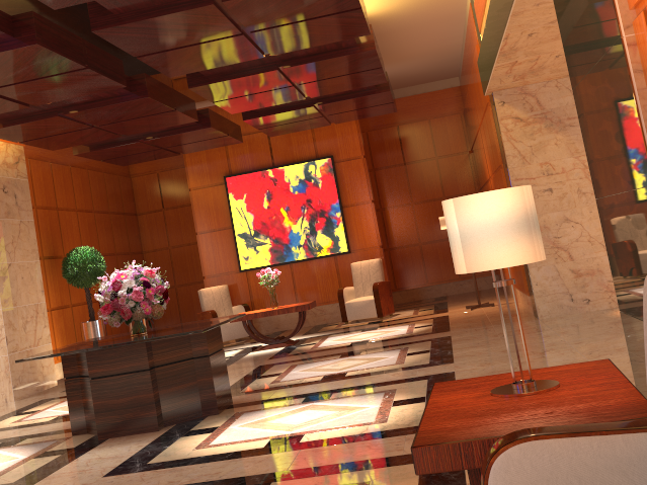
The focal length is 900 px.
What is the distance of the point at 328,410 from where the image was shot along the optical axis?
6.92m

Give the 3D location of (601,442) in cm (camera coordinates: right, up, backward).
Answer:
(70, -50, -234)

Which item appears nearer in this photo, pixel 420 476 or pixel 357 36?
pixel 420 476

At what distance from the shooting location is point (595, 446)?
2343mm

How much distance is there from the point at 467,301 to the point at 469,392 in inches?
474

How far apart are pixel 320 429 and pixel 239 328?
9.01 metres

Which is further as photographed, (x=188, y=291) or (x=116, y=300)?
(x=188, y=291)

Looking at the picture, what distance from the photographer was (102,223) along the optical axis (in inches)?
649

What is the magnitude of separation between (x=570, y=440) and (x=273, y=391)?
6.26 m

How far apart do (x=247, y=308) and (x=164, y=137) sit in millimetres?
3597

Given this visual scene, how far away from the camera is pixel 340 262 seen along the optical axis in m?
15.8

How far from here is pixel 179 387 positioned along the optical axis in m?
7.54

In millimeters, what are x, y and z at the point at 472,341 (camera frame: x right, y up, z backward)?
(1563, -1035, -9687)

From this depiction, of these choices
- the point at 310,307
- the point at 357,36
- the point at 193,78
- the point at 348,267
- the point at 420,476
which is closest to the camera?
the point at 420,476

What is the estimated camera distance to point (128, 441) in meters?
7.02

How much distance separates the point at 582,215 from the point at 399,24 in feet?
12.7

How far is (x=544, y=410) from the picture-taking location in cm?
299

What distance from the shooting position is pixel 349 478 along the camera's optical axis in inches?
187

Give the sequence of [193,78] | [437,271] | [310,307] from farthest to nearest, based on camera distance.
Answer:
[437,271], [310,307], [193,78]

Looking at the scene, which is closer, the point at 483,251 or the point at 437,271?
the point at 483,251

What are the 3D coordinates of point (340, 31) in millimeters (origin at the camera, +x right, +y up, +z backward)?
(171, 2066, -8694)

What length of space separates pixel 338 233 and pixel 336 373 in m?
6.82

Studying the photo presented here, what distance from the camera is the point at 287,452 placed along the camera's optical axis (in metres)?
5.67
